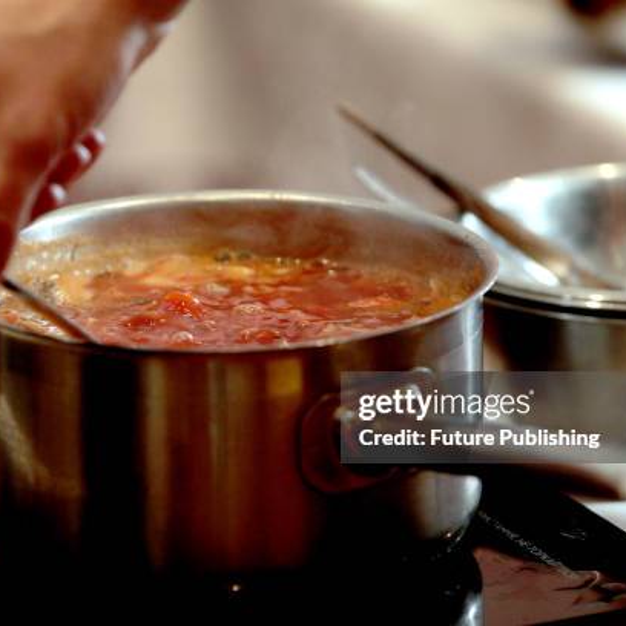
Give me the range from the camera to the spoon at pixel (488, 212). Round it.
95 centimeters.
